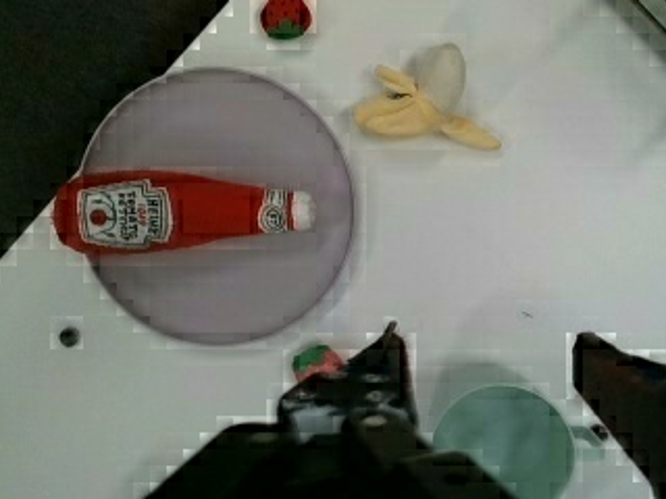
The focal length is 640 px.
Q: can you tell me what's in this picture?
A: a dark robot gripper reaches over a white table with a toy ketchup bottle on a round plate, a peeled toy banana, two strawberries and a green mug.
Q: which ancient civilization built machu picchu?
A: the inca
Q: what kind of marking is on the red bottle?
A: a white label with dark lettering
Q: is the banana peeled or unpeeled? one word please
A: peeled
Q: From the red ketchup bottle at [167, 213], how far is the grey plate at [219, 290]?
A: 3.7 in.
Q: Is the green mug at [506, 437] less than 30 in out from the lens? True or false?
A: True.
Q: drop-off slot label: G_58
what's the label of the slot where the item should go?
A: it should go to the slot labelled G_58.
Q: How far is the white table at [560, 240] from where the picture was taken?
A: 23.5 in.
